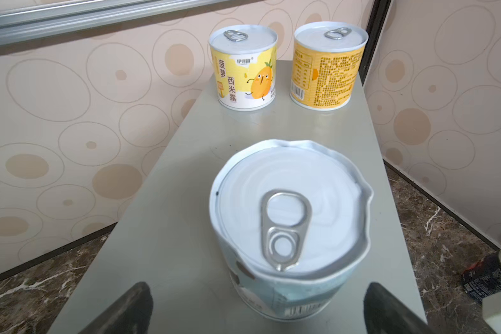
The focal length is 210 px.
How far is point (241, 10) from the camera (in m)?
0.436
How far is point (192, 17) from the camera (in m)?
0.401
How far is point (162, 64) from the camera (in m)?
0.426
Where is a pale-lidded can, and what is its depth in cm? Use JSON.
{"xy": [244, 49], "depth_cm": 21.3}
